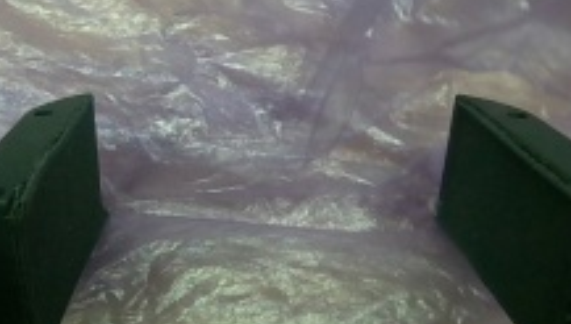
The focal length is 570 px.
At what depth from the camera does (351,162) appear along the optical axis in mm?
119

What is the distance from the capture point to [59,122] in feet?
0.291

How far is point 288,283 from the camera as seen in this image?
111 millimetres

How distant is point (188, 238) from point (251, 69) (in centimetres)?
3.8

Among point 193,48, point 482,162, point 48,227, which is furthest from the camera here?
point 193,48

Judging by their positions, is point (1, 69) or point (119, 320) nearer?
point (119, 320)

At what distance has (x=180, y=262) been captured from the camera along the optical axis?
0.363ft

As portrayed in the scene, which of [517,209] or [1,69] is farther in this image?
[1,69]

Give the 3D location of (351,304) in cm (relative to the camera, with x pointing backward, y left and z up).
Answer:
(-11.2, -1.2, -2.7)

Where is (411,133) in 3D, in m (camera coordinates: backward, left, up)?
(-0.126, -0.027, 0.006)

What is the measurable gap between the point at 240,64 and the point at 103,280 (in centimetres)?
5.2

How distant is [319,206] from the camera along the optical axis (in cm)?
11.5

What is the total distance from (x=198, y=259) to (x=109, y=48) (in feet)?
0.178

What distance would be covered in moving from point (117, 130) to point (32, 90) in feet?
0.080

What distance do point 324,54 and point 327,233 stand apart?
39mm

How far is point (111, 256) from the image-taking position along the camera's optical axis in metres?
0.112

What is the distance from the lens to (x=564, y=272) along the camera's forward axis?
8.1 cm

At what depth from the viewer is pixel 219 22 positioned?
0.125 m

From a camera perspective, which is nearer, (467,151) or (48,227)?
(48,227)

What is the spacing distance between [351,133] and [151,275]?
1.96 inches

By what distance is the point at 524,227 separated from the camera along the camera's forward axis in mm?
90

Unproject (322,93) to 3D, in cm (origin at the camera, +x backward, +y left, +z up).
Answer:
(-12.2, -0.7, 1.5)

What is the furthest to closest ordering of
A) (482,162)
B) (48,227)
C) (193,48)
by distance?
(193,48), (482,162), (48,227)
